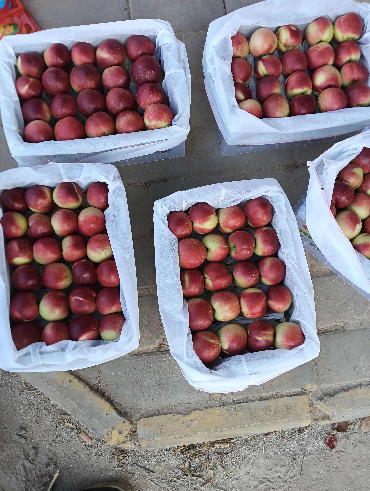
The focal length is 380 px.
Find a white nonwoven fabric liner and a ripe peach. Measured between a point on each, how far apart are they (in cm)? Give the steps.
White nonwoven fabric liner: at (179, 307), depth ≈ 72.1 cm
Ripe peach: at (199, 314), depth ≈ 73.2 cm
Difference across the image ≈ 4.2 cm
Depth difference = 73.2 − 72.1 = 1.1 cm
Distance = √(difference across the image² + depth difference²) = √(4.2² + 1.1²) = 4.3 cm
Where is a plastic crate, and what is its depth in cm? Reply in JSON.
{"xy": [268, 146], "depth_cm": 90.2}
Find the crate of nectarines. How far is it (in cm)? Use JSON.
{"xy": [233, 285], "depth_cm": 79.8}
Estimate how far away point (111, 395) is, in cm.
88.4
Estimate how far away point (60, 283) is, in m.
0.748
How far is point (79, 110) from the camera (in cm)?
80.1
